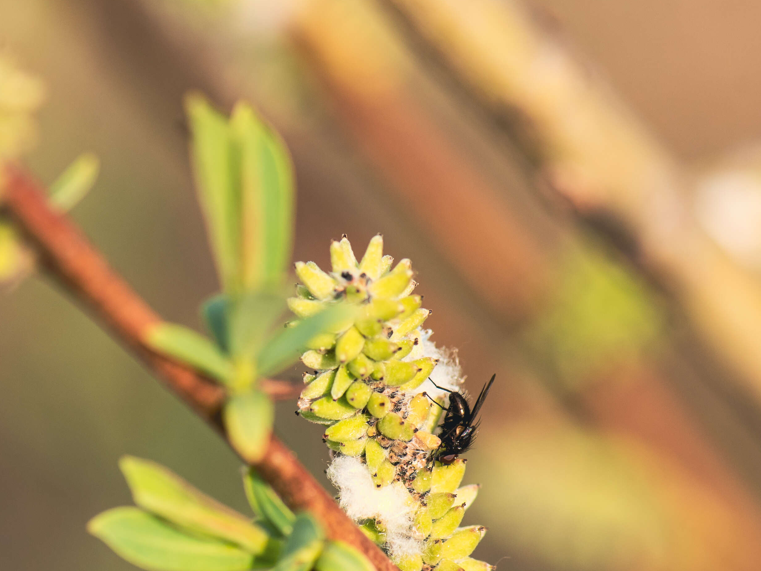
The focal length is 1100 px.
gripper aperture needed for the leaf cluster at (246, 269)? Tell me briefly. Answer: Something like 0.4 inches.
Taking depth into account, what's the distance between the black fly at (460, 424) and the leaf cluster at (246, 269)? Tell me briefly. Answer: Around 0.6 inches.
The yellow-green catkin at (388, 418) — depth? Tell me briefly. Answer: About 2.2 inches from the camera.
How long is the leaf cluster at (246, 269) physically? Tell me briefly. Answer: Looks like 0.6 inches.
